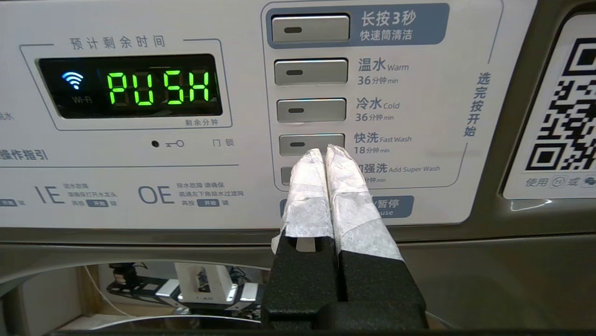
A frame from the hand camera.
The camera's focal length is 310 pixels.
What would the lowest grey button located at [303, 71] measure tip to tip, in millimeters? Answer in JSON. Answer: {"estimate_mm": 30}
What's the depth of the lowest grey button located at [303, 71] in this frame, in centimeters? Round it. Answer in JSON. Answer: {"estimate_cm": 13}
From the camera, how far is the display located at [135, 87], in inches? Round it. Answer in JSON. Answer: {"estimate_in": 5}
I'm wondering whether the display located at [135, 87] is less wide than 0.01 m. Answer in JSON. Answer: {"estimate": false}
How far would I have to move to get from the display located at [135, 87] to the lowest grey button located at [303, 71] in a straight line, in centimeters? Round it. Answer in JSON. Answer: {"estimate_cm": 7}
